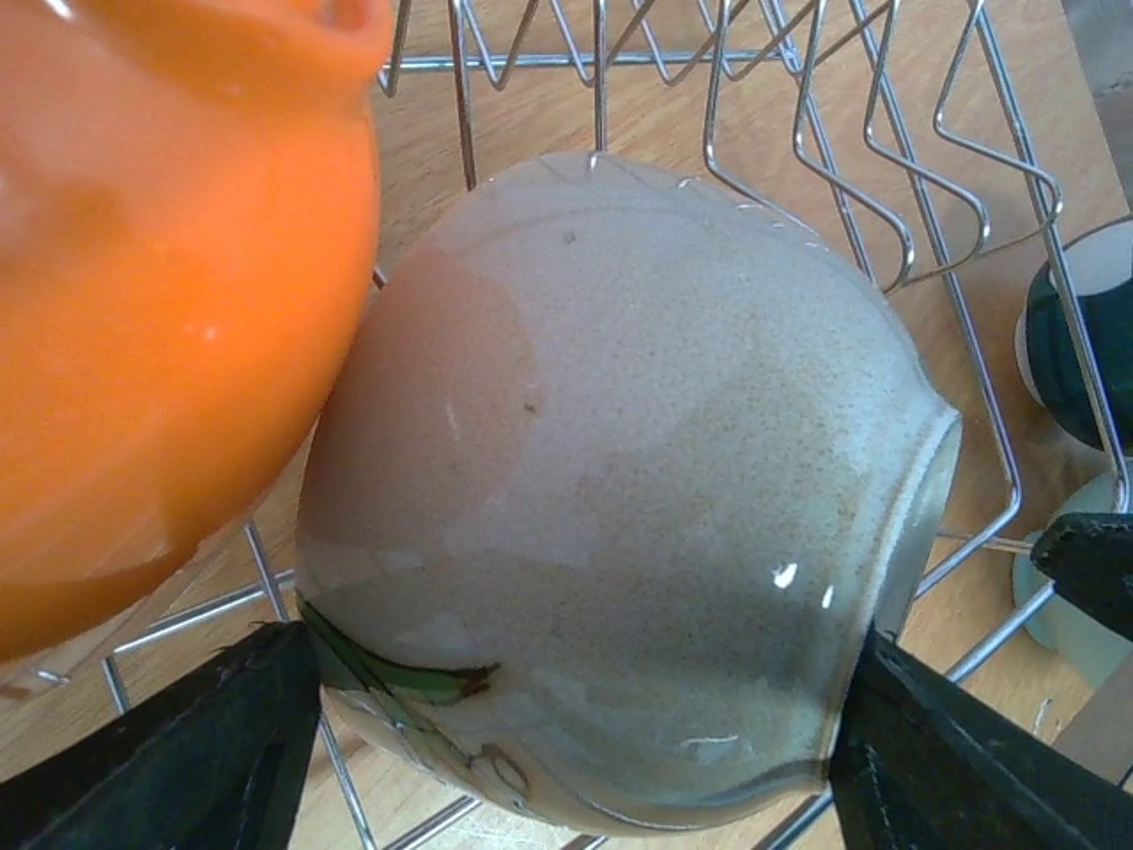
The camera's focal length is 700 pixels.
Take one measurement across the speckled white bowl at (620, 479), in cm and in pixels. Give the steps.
Physical size ~ 8.7 cm
Edges: (494, 802), (747, 200)
Apparent size = sqrt((747 - 494)**2 + (802 - 200)**2) = 653 px
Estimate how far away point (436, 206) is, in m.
0.199
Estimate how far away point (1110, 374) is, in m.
0.293
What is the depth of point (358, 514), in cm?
8.4
